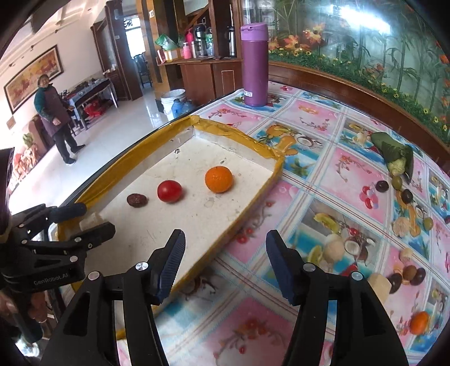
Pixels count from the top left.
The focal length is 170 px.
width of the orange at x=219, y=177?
approximately 0.035 metres
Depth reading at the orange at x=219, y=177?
approximately 0.212 metres
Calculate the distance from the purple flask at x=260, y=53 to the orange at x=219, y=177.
approximately 0.312 metres
